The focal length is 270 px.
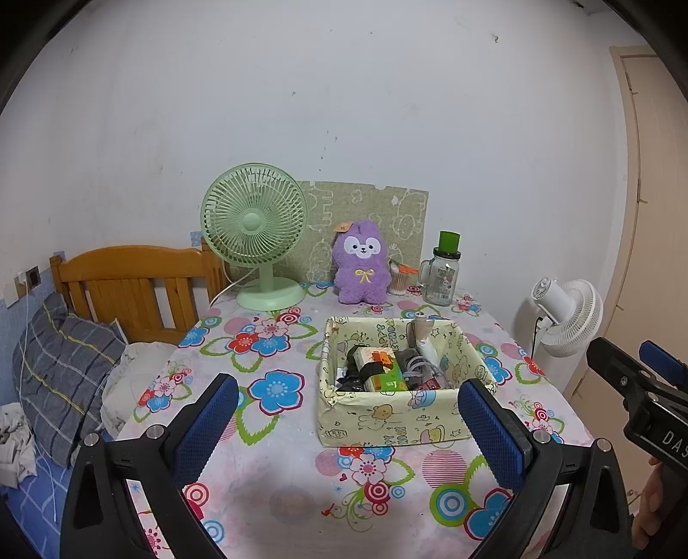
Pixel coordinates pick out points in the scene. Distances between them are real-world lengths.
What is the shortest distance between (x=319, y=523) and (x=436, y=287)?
588mm

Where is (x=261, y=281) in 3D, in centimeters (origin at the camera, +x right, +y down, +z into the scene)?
(-21.1, -4.8, 63.2)

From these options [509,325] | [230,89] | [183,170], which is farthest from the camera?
[509,325]

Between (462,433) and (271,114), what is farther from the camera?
(271,114)

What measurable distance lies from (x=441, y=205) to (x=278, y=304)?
52.7cm

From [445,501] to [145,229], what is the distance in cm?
98.1

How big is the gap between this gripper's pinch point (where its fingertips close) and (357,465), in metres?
0.204

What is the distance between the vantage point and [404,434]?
0.271 meters

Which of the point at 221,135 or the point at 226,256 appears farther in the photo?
the point at 221,135

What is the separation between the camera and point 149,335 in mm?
780

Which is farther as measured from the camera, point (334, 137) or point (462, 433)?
point (334, 137)

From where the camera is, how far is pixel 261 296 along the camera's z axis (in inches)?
24.18

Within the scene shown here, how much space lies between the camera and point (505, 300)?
2.766ft

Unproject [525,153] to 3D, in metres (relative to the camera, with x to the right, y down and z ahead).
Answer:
(0.588, -0.484, 0.621)

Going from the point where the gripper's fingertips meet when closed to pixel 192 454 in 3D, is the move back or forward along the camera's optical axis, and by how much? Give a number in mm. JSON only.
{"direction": "back", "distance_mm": 65}

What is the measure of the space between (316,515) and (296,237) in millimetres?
486

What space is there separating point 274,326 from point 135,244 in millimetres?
621

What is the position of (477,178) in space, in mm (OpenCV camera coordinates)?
(391, -366, 664)

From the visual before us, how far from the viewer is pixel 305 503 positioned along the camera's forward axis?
0.214 m

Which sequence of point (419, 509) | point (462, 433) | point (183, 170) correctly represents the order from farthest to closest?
point (183, 170), point (462, 433), point (419, 509)

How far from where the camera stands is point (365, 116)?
0.583 m

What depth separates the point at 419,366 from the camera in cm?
33.9

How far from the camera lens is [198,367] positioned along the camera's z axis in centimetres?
39.4

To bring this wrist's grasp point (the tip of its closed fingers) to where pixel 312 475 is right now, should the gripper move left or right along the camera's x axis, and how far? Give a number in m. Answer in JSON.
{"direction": "left", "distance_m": 0.038}

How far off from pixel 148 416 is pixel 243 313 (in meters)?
0.331

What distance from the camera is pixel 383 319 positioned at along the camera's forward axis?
14.97 inches

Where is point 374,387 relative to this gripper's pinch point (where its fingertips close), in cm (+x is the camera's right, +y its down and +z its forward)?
(3.2, 6.4, 16.1)
